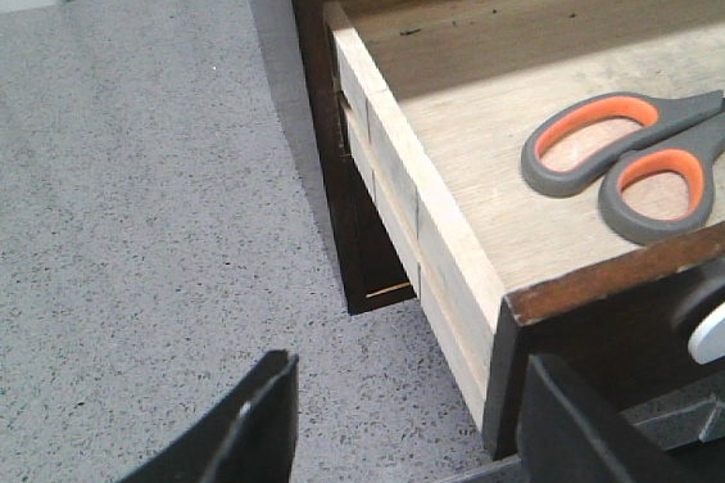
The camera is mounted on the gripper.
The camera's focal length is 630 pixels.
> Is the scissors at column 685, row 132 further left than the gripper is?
Nope
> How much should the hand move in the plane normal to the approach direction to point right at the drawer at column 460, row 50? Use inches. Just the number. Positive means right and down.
1.1, -1.5
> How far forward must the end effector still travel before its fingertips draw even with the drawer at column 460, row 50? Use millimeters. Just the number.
239
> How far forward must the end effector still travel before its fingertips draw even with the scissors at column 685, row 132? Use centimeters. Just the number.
17.2
